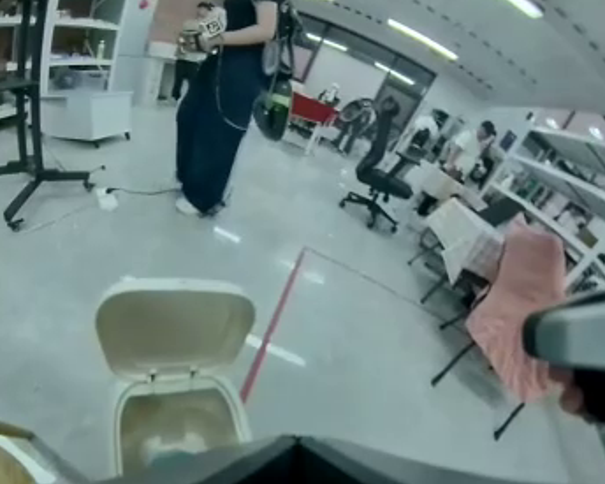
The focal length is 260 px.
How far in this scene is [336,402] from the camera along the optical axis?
2.844 ft

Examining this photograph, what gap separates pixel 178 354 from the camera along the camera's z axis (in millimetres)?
330

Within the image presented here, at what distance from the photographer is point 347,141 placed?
5.572m

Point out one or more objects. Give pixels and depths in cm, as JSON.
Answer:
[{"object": "bin", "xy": [174, 396], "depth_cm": 37.7}, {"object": "person", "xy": [227, 62], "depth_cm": 115.9}]

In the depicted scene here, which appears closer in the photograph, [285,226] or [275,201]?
[285,226]

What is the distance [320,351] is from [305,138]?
16.475 feet

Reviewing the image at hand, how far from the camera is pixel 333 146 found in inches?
225.67

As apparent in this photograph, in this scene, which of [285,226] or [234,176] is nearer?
[285,226]

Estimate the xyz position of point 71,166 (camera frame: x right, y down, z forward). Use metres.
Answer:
(-1.543, -0.599, 1.477)

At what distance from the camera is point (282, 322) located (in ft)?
3.594

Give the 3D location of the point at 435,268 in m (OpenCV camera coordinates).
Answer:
(1.317, 0.222, 2.492)

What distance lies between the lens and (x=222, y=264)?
125.6 cm

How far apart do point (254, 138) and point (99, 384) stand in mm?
3688

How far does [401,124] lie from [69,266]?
609.9 centimetres

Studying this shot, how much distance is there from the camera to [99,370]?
61.6 centimetres

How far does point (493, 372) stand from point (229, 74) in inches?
94.12

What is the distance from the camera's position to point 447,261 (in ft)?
5.294

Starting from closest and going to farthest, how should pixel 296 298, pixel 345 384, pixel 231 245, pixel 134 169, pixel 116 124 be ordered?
pixel 345 384, pixel 296 298, pixel 231 245, pixel 134 169, pixel 116 124
